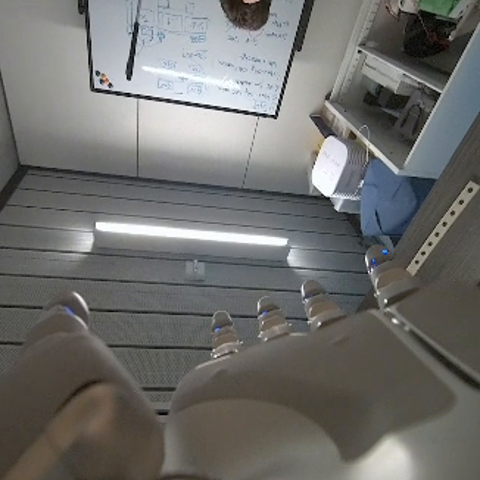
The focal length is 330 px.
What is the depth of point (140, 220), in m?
2.292
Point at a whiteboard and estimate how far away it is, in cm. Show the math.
Position in the image: (183, 39)
Edges: (89, 45), (296, 45)
Size in pixels = 296 − 89 = 207 px
True size ≈ 120.9 cm
Distance = focal length × true size ÷ size in pixels = 330 × 120.9 ÷ 207 = 192.7 cm
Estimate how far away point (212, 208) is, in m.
2.551
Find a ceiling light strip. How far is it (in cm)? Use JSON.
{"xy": [189, 236], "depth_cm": 206.0}
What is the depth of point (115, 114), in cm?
236.8
